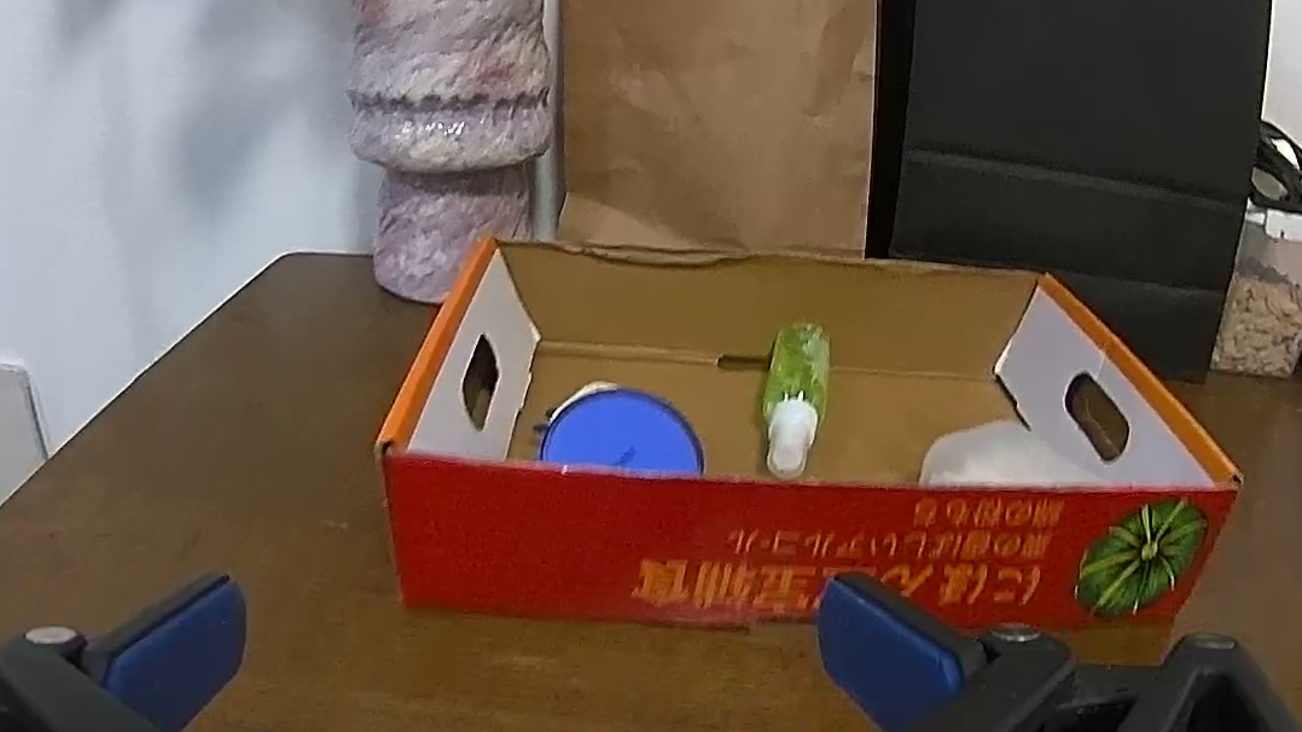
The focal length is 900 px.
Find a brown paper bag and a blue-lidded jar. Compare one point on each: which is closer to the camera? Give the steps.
Brown paper bag: at (715, 73), depth ≈ 53.6 cm
Blue-lidded jar: at (621, 431), depth ≈ 36.6 cm
Compare the depths: 36.6 < 53.6
Answer: blue-lidded jar
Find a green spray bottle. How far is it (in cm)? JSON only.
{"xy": [796, 377], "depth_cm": 43.6}
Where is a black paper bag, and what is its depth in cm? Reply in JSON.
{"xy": [1071, 85], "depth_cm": 45.1}
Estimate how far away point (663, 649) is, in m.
0.307
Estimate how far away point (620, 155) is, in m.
0.579
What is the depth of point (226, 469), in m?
0.409
